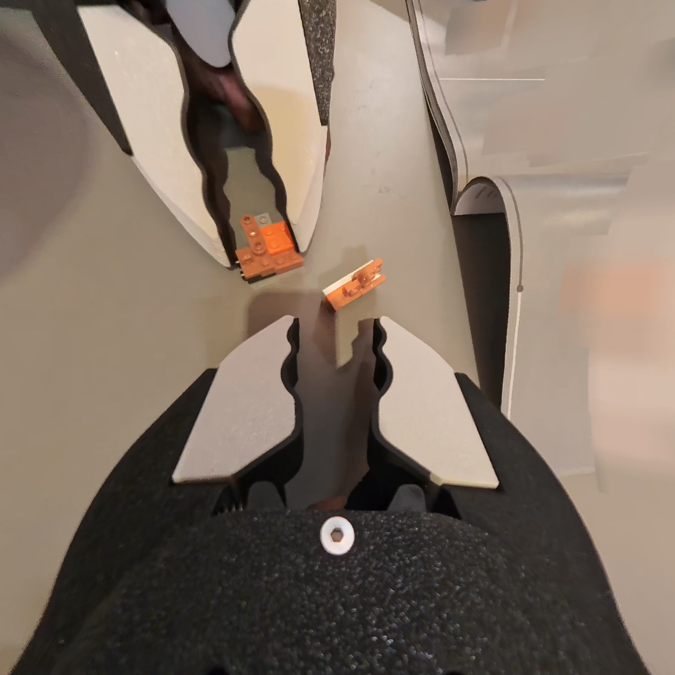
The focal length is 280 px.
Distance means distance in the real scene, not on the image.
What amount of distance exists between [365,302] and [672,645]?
0.232m

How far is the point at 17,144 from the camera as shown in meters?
0.161

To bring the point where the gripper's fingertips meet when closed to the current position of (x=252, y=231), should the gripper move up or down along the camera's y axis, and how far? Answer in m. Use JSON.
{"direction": "up", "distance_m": 0.048}

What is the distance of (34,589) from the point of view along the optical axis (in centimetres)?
12.3

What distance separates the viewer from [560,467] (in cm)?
15.2

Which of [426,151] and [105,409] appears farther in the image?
[426,151]

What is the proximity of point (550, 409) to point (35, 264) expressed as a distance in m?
0.279

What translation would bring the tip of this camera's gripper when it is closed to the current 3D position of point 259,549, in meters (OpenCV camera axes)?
(-0.013, 0.044, -0.097)

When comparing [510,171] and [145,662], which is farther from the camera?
[510,171]

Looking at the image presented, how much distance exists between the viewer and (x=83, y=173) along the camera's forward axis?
161 mm

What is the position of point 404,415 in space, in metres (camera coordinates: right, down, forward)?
(0.019, 0.022, 0.079)

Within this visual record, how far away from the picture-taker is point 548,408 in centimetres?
14.6

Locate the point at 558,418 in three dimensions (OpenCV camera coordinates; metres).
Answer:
(0.115, 0.042, 0.147)

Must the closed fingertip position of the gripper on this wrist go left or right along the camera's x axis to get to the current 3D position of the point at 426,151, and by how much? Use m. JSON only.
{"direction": "right", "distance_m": 0.058}

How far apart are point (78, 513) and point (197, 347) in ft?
0.297

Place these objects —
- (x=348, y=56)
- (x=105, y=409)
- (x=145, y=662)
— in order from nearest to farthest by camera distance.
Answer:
1. (x=145, y=662)
2. (x=105, y=409)
3. (x=348, y=56)

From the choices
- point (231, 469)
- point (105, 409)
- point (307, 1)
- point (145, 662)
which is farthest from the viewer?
point (105, 409)

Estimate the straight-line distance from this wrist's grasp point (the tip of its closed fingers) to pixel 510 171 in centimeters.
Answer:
14.1

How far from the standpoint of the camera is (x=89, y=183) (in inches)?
6.31

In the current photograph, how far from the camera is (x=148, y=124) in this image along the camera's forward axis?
10.8cm

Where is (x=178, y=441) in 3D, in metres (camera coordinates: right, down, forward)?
(-0.039, 0.025, 0.070)

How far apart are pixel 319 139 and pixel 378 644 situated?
150 millimetres

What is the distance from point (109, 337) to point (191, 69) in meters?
0.141

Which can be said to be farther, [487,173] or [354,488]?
[487,173]

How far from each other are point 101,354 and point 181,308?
0.044m

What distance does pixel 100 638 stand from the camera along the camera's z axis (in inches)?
1.53

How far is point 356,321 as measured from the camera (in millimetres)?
160
